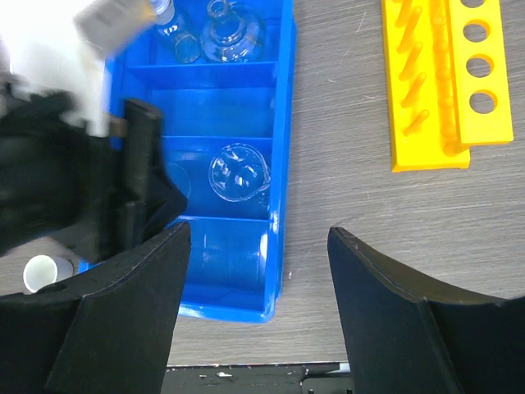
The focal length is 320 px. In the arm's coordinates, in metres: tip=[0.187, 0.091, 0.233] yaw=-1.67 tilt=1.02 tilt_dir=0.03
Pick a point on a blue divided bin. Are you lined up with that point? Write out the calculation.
Blue divided bin: at (216, 106)
Where the gripper would land, going straight down: (300, 238)
Gap right in the picture ≈ -0.103 m
Gap up in the picture ≈ 0.163 m
Picture right, in the arm's axes = (cos(yaw), sin(yaw)) = (cos(-1.67), sin(-1.67)) = (-0.099, -0.995)
Picture up, in the arm's axes = (-sin(yaw), cos(yaw)) = (0.995, -0.099)
Move = gap right * picture right + gap up * picture up = -0.103 * (-0.099, -0.995) + 0.163 * (0.995, -0.099) = (0.172, 0.086) m
Target = tip + move = (0.187, 0.091) + (0.172, 0.086) = (0.359, 0.177) m
Length of the move = sqrt(0.172^2 + 0.086^2) = 0.192 m
Lined up (within 0.02 m)? 0.192 >= 0.02, so no
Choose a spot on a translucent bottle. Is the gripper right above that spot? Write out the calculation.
Translucent bottle: at (234, 32)
Where the gripper would land, going straight down: (300, 238)
Gap right in the picture ≈ -0.062 m
Gap up in the picture ≈ 0.215 m
Picture right, in the arm's axes = (cos(yaw), sin(yaw)) = (cos(-1.67), sin(-1.67)) = (-0.099, -0.995)
Picture up, in the arm's axes = (-sin(yaw), cos(yaw)) = (0.995, -0.099)
Move = gap right * picture right + gap up * picture up = -0.062 * (-0.099, -0.995) + 0.215 * (0.995, -0.099) = (0.220, 0.040) m
Target = tip + move = (0.187, 0.091) + (0.220, 0.040) = (0.407, 0.131) m
Length of the move = sqrt(0.220^2 + 0.040^2) = 0.224 m
Lined up (within 0.02 m)? 0.224 >= 0.02, so no
